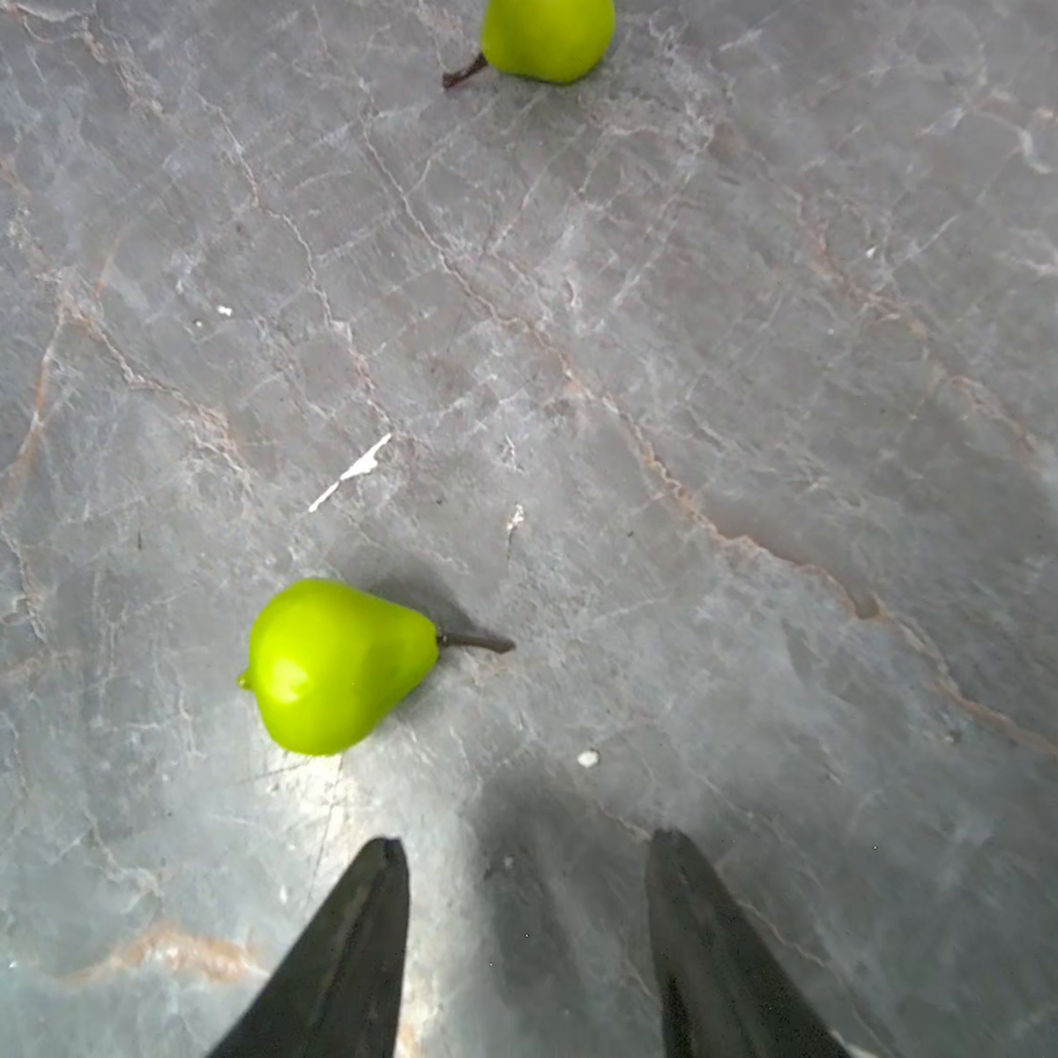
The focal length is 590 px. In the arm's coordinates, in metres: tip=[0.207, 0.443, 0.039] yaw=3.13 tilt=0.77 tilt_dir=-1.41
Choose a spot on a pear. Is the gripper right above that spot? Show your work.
Pear: at (545, 38)
Where the gripper would land: (537, 833)
Offset right in the picture ≈ 0.006 m
Offset up in the picture ≈ 0.169 m
Picture right, in the arm's axes = (cos(yaw), sin(yaw)) = (cos(3.13), sin(3.13)) = (-1.000, 0.012)
Picture up, in the arm's axes = (-sin(yaw), cos(yaw)) = (-0.012, -1.000)
Move = offset right × picture right + offset up × picture up = 0.006 × (-1.000, 0.012) + 0.169 × (-0.012, -1.000) = (-0.008, -0.169) m
New position = tip + move = (0.207, 0.443) + (-0.008, -0.169) = (0.199, 0.274) m
Distance to move = √((-0.008)² + (-0.169)²) = 0.169 m
Lined up (within 0.02 m)? 0.169 ≥ 0.02, so no
